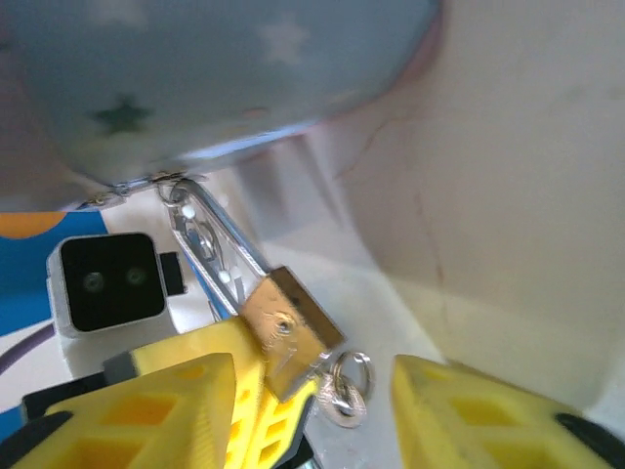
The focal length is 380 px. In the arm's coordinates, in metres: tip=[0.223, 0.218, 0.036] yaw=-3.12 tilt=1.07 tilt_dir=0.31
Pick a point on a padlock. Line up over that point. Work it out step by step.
Padlock: at (291, 332)
Where the gripper would land: (325, 367)
Offset right in the image ≈ -0.011 m
Offset up in the image ≈ 0.002 m
Image right, in the arm's axes = (cos(yaw), sin(yaw)) = (cos(-3.12), sin(-3.12)) = (-1.000, -0.022)
Image up, in the arm's axes = (-sin(yaw), cos(yaw)) = (0.022, -1.000)
Move = offset right × image right + offset up × image up = -0.011 × (-1.000, -0.022) + 0.002 × (0.022, -1.000) = (0.011, -0.002) m
New position = tip + move = (0.223, 0.218) + (0.011, -0.002) = (0.234, 0.216) m
Distance to move = √(0.011² + (-0.002)²) = 0.011 m
Lined up before moving (within 0.02 m)? 0.011 < 0.02, so yes
